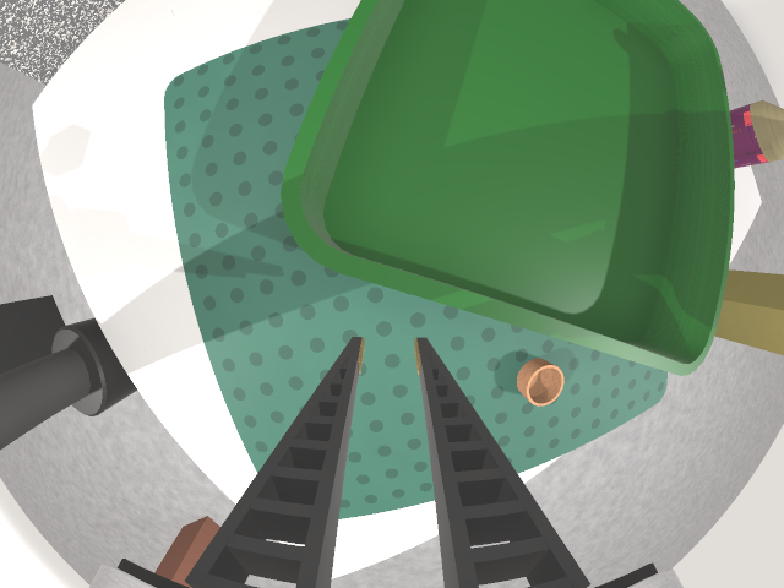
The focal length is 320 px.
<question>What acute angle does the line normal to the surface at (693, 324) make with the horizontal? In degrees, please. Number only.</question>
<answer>0</answer>
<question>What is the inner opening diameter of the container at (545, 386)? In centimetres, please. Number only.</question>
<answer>2.9</answer>
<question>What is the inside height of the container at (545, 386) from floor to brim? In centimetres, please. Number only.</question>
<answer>1.4</answer>
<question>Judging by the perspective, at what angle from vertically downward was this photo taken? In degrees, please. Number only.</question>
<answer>7</answer>
